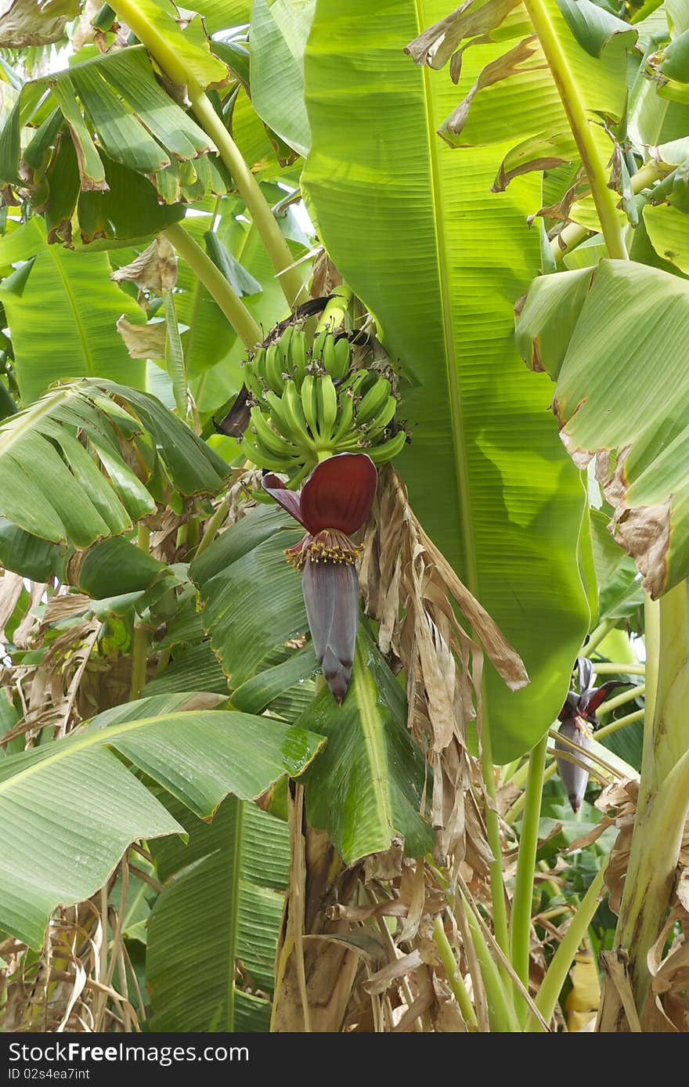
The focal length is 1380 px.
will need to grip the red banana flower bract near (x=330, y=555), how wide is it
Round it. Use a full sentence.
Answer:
Width-wise, the red banana flower bract near (x=330, y=555) comes in at 0.1 m.
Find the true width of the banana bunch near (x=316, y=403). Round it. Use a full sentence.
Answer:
Width-wise, the banana bunch near (x=316, y=403) comes in at 0.2 m.
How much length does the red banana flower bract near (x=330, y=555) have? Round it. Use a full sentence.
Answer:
The true length of the red banana flower bract near (x=330, y=555), not its pixel size, is 0.3 m.
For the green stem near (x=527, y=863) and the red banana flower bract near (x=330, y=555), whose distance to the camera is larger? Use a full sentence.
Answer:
Looking at the green stem near (x=527, y=863) and the red banana flower bract near (x=330, y=555), the one further back is the green stem.
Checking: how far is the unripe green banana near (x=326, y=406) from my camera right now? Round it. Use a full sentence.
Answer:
The range from the camera to the unripe green banana near (x=326, y=406) is 1.9 m.
